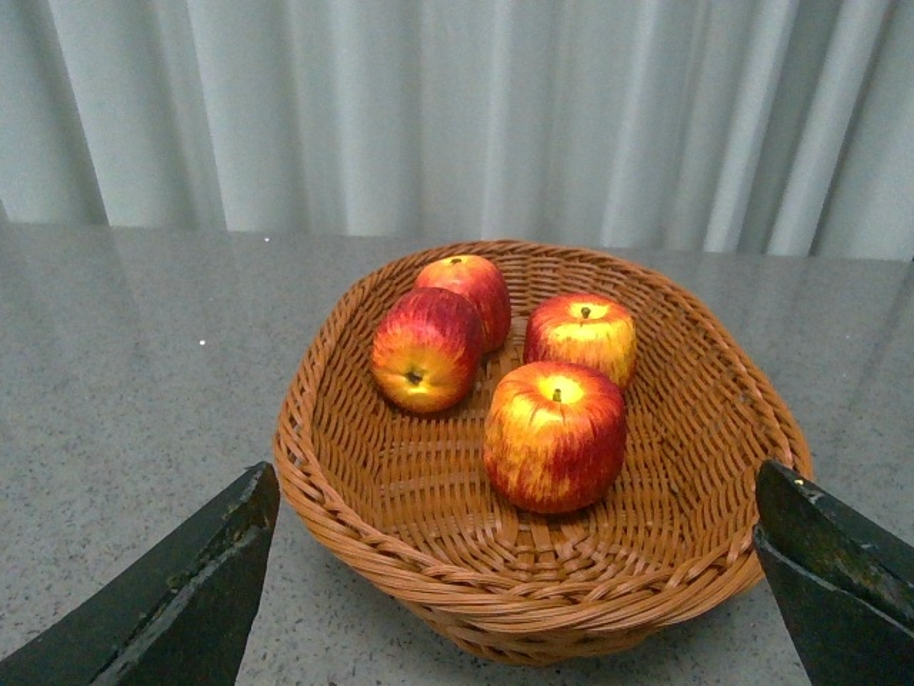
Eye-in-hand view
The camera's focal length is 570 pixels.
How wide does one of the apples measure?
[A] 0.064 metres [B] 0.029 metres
[A] 0.064 metres
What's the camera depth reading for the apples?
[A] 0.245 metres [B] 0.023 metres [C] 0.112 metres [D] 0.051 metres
[A] 0.245 metres
